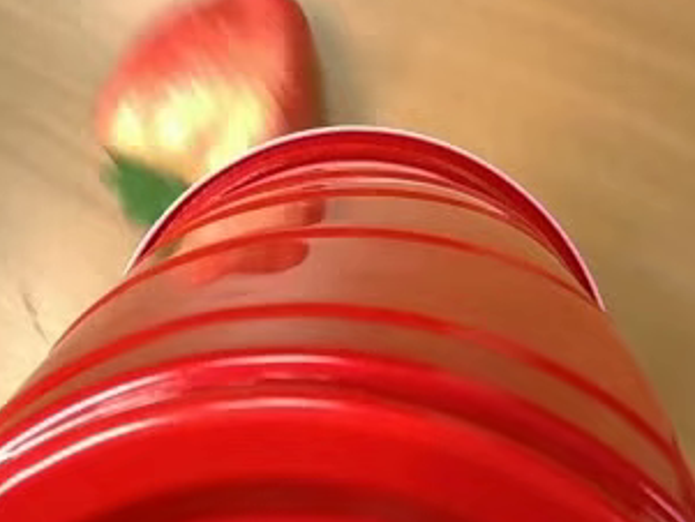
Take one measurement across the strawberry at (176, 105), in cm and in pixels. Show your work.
Actual span ≈ 6.9 cm
Opposite edges: (105, 148), (307, 27)
Span in pixels = √((307 - 105)² + (148 - 27)²) = 235 px
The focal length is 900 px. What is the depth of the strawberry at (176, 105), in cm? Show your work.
Distance from the camera = focal length · actual span / span in pixels = 900 · 6.9 / 235 = 26.4 cm
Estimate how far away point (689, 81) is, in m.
0.281
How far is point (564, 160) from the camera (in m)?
0.283
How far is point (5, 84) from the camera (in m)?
0.298
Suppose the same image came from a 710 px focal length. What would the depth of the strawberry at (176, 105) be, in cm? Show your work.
Distance from the camera = focal length · actual span / span in pixels = 710 · 6.9 / 235 = 20.8 cm
